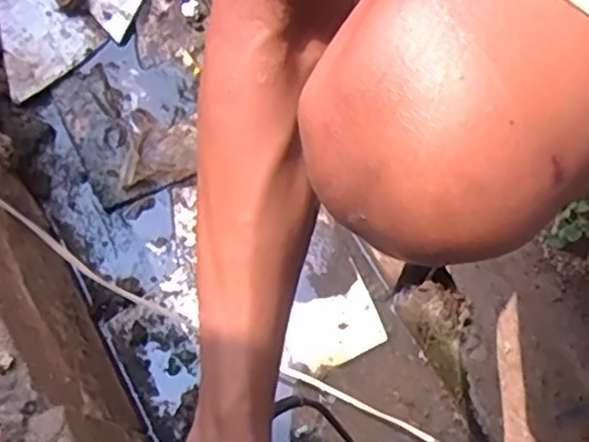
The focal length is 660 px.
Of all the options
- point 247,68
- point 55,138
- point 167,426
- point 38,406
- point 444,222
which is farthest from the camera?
point 55,138

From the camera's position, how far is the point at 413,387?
88.6 centimetres

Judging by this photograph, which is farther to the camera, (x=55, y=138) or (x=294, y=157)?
(x=55, y=138)

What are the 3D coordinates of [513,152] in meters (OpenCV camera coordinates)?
(0.072, -0.022, 0.211)

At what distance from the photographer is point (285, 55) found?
1.150ft

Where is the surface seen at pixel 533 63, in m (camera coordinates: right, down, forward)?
(0.079, -0.051, 0.213)

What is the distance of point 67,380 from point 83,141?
0.451m

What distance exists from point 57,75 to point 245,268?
82.8 centimetres

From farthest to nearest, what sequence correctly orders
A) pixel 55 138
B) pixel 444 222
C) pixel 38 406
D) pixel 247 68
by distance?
pixel 55 138 > pixel 38 406 > pixel 247 68 > pixel 444 222

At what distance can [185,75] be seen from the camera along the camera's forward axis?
1.067 m

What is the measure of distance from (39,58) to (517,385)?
86.0cm

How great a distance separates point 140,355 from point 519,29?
2.576 ft

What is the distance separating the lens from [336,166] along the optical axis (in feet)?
0.806

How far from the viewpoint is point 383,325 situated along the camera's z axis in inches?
36.04

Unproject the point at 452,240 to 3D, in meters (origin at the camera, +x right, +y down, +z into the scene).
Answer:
(0.055, 0.007, 0.224)

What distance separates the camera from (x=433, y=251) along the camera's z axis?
23.0cm

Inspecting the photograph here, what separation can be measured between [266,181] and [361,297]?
0.593 m

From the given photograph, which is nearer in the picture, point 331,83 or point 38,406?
point 331,83

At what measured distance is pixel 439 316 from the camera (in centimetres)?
80.4

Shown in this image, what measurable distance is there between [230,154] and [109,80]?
2.529 feet

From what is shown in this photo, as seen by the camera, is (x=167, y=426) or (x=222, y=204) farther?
(x=167, y=426)

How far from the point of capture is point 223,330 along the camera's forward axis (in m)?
0.372

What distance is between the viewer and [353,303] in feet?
3.024
